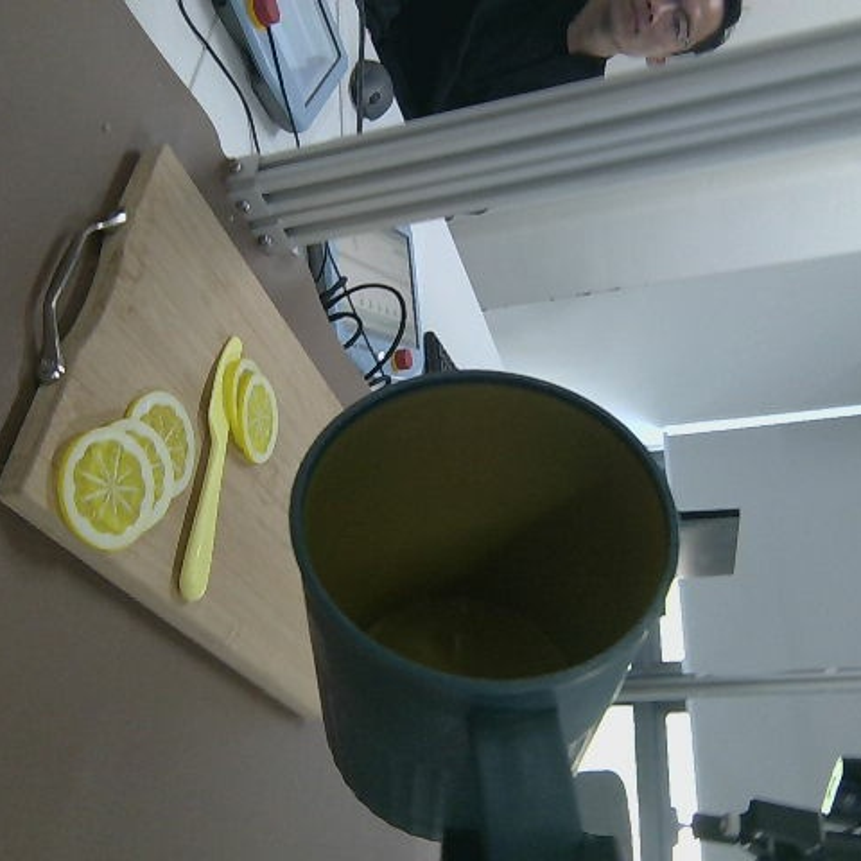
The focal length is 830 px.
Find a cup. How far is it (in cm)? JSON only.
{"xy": [483, 528], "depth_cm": 22.6}
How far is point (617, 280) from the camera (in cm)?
247.2
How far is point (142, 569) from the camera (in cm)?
43.0
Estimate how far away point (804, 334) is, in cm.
257.6
